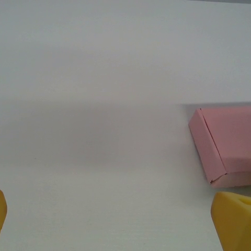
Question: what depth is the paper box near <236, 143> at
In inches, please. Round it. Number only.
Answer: 11

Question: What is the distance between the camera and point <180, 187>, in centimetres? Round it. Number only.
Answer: 30

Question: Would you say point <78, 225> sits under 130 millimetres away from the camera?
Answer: No

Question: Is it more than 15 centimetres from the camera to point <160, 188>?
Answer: Yes

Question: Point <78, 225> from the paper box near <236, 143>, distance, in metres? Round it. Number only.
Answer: 0.23

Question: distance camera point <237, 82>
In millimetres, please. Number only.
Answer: 395

